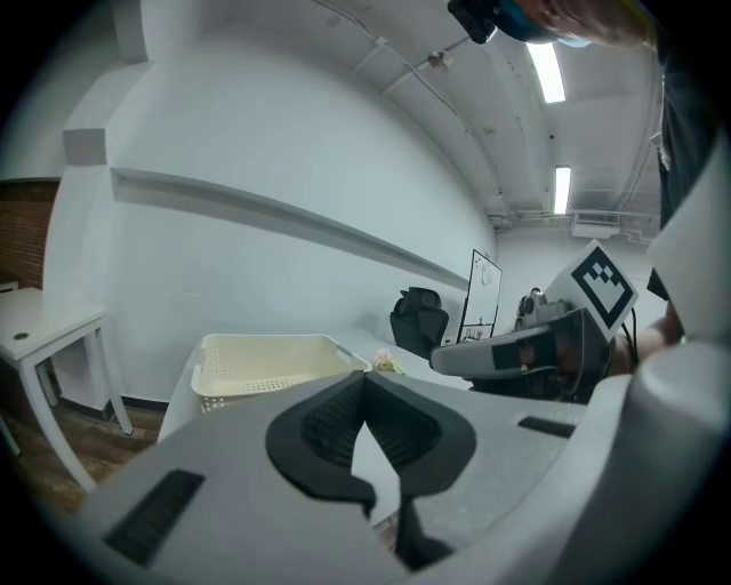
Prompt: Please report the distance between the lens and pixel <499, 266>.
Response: 3.87 m.

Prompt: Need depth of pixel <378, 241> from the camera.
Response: 1.45 m.

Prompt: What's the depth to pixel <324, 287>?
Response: 1.26 m.

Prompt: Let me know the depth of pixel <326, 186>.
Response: 1.03 m.

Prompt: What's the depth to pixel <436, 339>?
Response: 1.28 m.

